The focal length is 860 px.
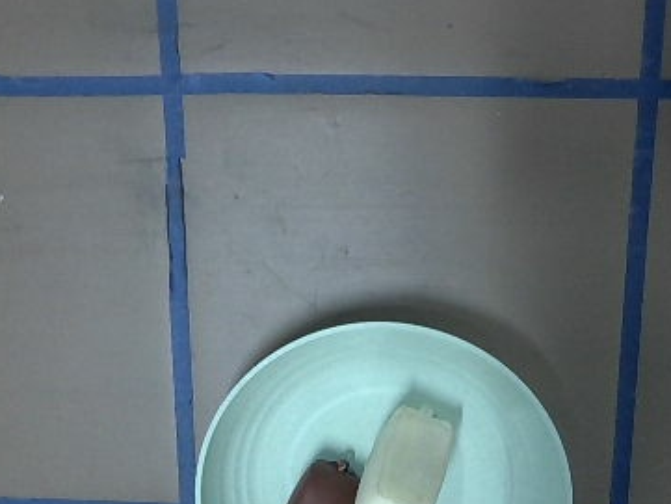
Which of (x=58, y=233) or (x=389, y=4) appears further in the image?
(x=58, y=233)

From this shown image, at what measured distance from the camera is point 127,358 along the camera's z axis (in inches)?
18.93

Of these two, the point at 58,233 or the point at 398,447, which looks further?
the point at 58,233

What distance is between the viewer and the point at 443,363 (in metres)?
0.454

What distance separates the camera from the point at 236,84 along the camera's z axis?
0.444 metres

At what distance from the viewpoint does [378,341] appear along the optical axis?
44.9cm

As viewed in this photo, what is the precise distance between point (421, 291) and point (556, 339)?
3.03 inches

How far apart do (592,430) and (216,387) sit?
206 mm

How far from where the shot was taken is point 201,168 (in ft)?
1.493

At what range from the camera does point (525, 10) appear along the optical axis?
420 mm

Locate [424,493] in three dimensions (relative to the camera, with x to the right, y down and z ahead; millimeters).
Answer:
(44, 118, 418)

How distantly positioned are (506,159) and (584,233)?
0.056 m

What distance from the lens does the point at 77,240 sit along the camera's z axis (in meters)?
0.471

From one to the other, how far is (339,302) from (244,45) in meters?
0.141

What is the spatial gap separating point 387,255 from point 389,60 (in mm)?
100

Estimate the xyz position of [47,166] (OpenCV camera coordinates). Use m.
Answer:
(-0.150, -0.045, 0.464)

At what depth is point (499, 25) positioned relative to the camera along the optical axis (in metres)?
0.423

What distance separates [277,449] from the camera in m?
0.478

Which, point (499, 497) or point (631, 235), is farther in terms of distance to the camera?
point (499, 497)

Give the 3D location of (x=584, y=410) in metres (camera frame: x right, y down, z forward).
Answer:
(0.135, 0.086, 0.457)

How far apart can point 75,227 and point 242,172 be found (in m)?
0.095
